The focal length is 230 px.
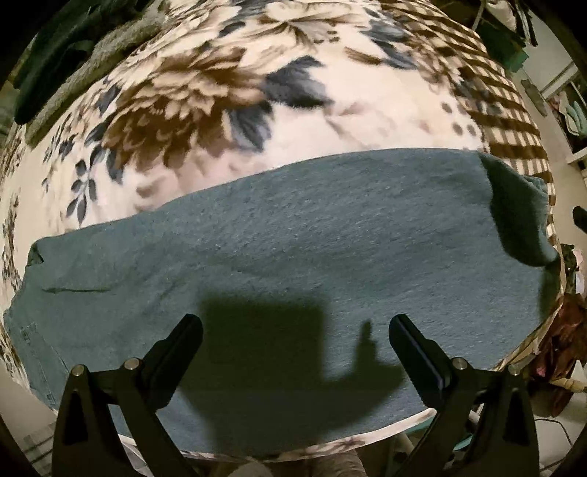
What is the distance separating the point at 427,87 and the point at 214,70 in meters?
0.338

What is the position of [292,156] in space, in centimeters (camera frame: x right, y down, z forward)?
(-0.3, -9.9, 23.1)

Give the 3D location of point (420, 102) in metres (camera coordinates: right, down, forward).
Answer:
(0.189, -0.220, 0.248)

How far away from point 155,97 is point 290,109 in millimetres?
218

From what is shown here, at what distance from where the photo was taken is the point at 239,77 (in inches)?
9.44

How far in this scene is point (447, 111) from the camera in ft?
0.813

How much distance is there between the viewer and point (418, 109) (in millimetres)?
246

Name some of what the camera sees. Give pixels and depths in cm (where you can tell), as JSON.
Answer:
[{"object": "flowered blanket", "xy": [206, 91], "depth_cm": 23.8}, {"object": "blue-grey pants", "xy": [293, 235]}]

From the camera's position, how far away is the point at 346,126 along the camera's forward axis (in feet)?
0.773

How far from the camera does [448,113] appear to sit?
0.249 metres

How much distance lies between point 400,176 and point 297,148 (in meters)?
0.114

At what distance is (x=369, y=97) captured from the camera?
241 mm

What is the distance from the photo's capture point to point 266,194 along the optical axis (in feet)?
0.668

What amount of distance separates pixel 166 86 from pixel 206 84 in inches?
2.91

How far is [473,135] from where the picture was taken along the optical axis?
0.808ft
